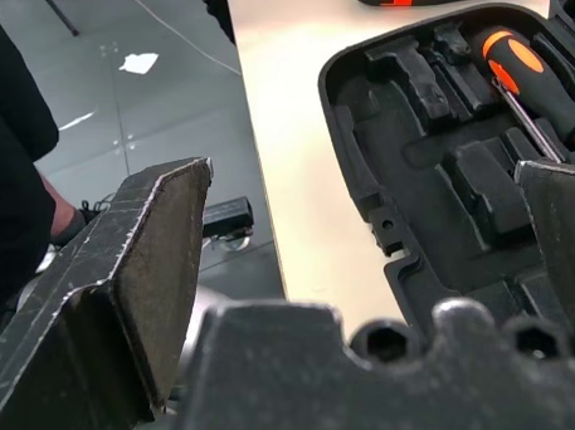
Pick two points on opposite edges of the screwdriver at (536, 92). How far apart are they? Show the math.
Physical span ≈ 2.1 cm
Edge pixels: (525, 103), (556, 76)
Span in pixels = √((556 - 525)² + (103 - 76)²) = 41 px
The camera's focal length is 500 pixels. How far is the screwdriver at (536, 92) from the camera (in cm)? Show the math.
Depth = focal length × physical span / span in pixels = 500 × 2.1 / 41 = 25.6 cm
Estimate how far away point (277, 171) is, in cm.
27.9
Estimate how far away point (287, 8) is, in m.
0.373
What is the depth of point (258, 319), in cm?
5.1
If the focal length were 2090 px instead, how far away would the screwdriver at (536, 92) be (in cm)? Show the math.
Depth = focal length × physical span / span in pixels = 2090 × 2.1 / 41 = 107.0 cm
